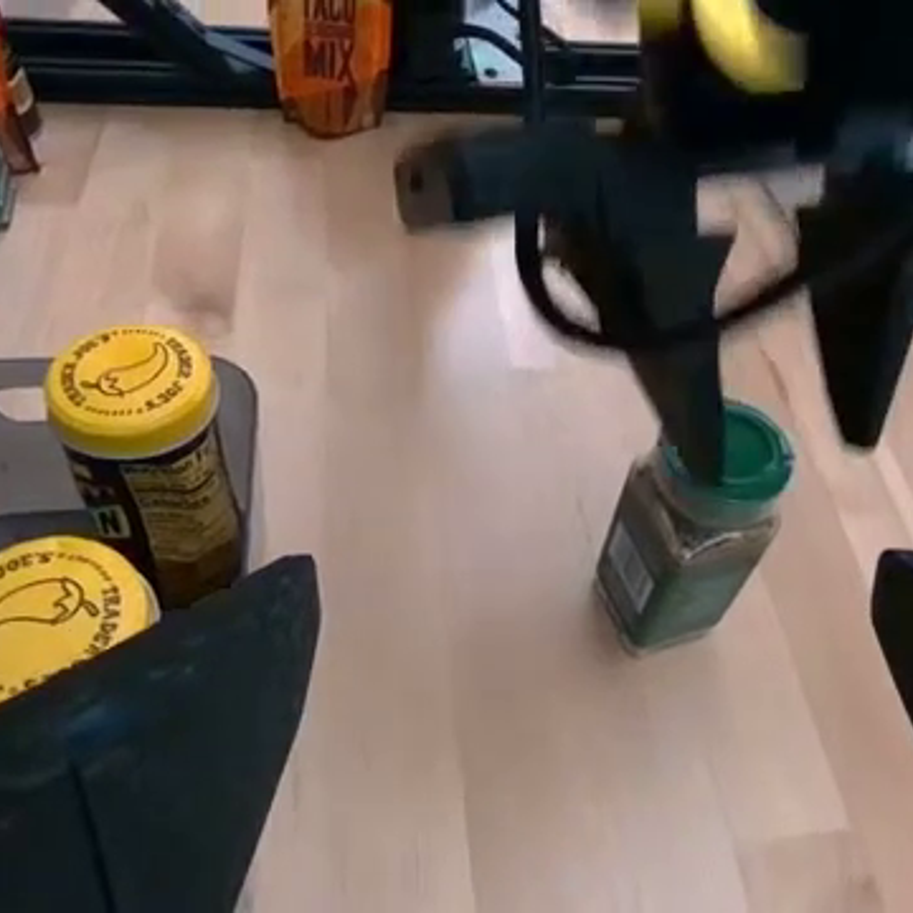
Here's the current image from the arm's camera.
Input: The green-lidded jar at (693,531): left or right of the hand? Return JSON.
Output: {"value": "right"}
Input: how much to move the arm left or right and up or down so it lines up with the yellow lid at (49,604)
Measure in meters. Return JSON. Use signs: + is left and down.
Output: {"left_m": 0.123, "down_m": 0.048}
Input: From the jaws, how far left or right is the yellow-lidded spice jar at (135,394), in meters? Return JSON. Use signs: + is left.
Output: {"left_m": 0.122}
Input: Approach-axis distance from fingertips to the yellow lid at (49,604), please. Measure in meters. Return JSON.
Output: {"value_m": 0.076}
